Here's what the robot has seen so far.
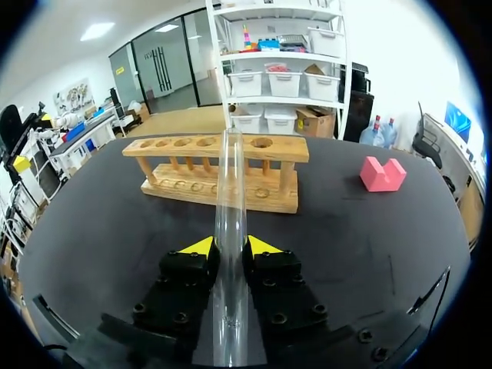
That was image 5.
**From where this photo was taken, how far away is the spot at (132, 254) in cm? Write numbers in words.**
sixteen centimetres

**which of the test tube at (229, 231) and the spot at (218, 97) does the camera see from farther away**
the spot at (218, 97)

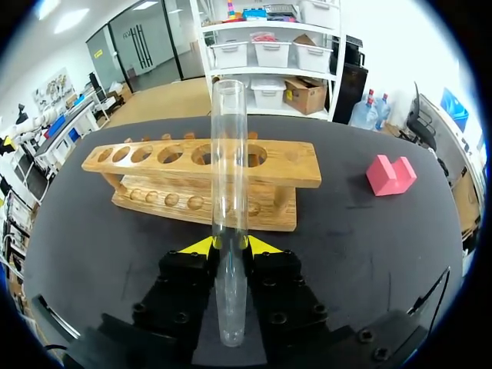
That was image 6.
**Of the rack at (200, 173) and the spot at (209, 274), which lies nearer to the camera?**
the spot at (209, 274)

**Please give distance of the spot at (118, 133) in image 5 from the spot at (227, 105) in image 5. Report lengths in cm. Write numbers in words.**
three hundred one centimetres

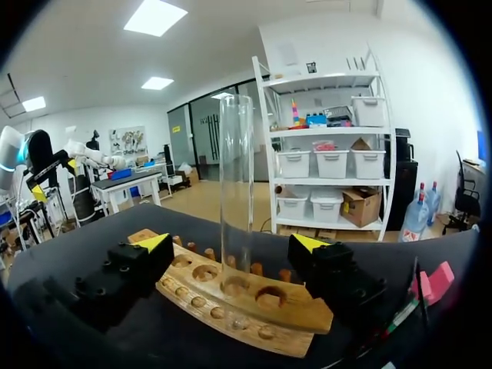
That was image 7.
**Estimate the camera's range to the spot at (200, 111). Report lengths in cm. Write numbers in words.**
three hundred eighty-two centimetres

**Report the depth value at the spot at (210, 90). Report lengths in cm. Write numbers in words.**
three hundred fifty-two centimetres

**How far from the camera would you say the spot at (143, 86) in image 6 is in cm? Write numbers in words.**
two hundred eighty-eight centimetres

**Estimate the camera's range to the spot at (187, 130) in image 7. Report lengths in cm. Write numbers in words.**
four hundred twenty-three centimetres

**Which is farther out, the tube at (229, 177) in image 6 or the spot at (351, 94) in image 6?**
the spot at (351, 94) in image 6

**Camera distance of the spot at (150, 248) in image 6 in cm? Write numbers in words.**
fifteen centimetres

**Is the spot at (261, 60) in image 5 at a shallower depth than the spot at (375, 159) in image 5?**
no

